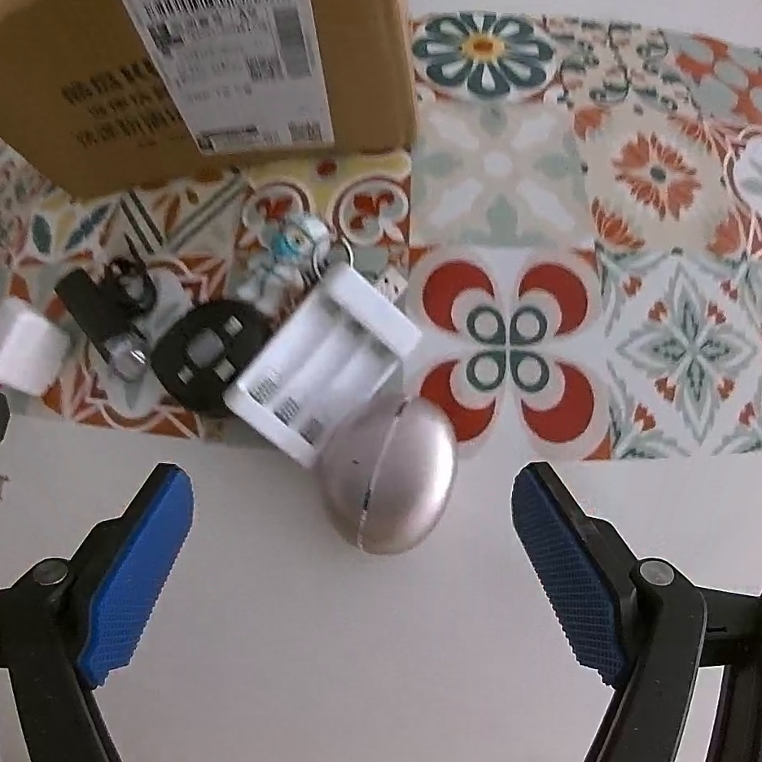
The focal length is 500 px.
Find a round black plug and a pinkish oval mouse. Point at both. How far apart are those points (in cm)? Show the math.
Round black plug: at (213, 356), depth ≈ 21.1 cm
Pinkish oval mouse: at (392, 483), depth ≈ 17.8 cm
Gap in the image plane ≈ 8.7 cm
Depth gap = 21.1 − 17.8 = 3.3 cm
Straight-line distance = √(gap in the image plane² + depth gap²) = √(8.7² + 3.3²) = 9.3 cm
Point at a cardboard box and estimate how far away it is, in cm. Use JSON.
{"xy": [213, 47], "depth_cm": 18.3}
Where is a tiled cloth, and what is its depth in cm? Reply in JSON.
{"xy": [669, 234], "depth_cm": 21.5}
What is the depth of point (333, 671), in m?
0.184
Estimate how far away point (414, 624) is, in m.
0.186
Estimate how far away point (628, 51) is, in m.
0.258
